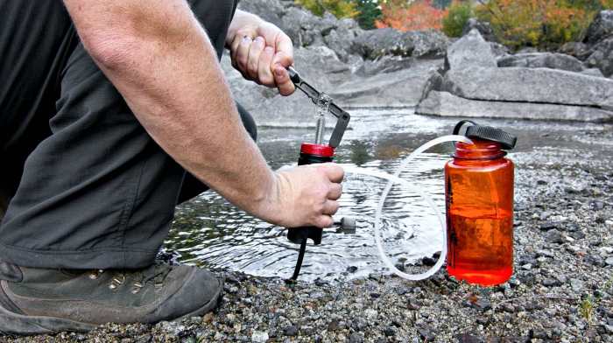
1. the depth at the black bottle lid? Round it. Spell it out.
thirty-nine inches
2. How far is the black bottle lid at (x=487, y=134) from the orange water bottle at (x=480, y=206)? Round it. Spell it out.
five inches
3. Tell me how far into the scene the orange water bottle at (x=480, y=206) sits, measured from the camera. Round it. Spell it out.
forty-two inches
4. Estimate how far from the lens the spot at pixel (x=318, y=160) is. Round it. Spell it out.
forty-one inches
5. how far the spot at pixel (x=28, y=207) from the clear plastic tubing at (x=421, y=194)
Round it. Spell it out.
twenty-one inches
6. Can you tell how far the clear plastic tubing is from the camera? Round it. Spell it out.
forty-four inches
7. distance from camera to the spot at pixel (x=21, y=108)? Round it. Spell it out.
thirty-nine inches
